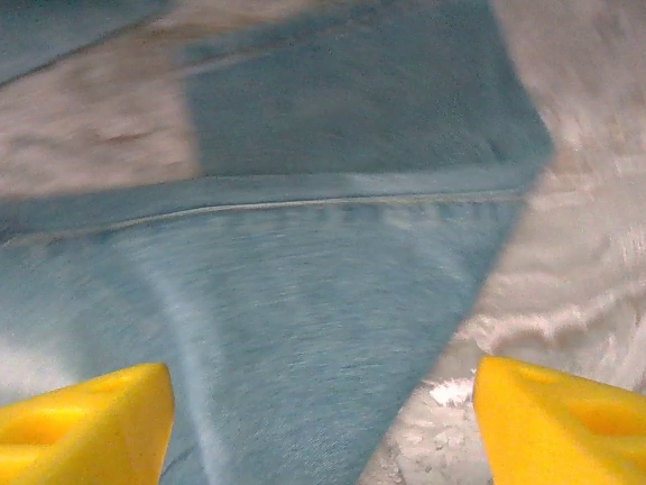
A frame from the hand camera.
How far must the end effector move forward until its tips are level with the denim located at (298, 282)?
0.13 m

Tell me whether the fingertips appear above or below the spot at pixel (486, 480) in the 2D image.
above

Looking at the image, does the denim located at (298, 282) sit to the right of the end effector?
nope

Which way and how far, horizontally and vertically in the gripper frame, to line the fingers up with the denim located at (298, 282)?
0.01 m left and 0.06 m down

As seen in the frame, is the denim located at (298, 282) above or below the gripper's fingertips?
above

